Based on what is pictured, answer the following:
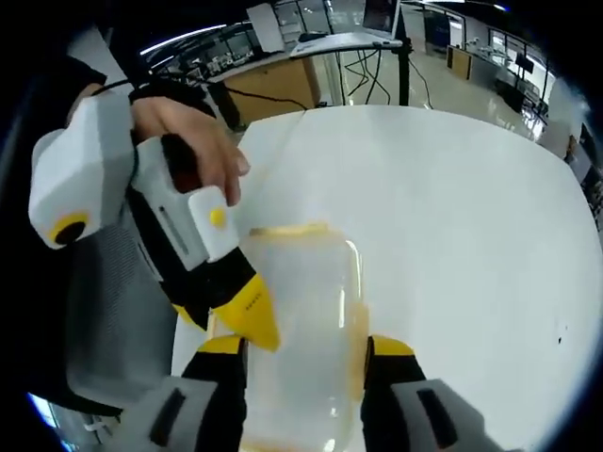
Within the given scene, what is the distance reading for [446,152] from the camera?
24.5 cm

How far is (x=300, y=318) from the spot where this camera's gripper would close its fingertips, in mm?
69

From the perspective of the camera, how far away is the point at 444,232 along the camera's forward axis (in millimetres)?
193

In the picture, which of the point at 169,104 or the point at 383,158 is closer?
the point at 169,104

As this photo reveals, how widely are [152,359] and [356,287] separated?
0.295 metres

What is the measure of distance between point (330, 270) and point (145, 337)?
0.884 feet

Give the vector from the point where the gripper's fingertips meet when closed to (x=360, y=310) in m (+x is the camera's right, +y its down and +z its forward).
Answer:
(0.045, 0.011, 0.054)

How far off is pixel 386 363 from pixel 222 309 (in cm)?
8.2

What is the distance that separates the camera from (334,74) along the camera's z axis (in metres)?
1.259

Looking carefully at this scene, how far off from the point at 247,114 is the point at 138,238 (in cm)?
207.0

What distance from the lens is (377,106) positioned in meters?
0.338

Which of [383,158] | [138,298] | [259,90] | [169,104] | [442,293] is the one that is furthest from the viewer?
[259,90]

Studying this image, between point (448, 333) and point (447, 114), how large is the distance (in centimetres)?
45.8

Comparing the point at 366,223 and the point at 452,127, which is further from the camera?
the point at 452,127

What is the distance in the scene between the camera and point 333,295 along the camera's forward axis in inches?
7.67

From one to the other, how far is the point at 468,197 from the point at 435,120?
0.220 m

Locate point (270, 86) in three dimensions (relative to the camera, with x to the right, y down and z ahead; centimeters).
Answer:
(-28.2, -139.7, 134.4)

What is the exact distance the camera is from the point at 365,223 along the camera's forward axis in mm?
222

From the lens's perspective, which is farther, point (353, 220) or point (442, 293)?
point (353, 220)

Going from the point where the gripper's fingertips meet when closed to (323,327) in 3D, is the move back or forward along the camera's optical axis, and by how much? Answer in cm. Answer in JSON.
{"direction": "forward", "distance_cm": 5.5}

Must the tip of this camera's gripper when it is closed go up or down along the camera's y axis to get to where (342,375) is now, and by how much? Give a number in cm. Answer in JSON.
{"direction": "down", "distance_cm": 7.1}

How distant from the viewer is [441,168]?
233mm

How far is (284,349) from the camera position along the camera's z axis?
7.07 inches

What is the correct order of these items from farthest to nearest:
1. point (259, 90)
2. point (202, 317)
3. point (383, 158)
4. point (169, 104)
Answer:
point (259, 90)
point (383, 158)
point (202, 317)
point (169, 104)

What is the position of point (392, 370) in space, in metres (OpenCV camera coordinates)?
(0.039, 0.056, 0.068)

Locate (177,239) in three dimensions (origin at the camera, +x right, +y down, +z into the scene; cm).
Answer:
(-5.5, -0.1, 7.6)

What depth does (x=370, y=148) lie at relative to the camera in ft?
0.911
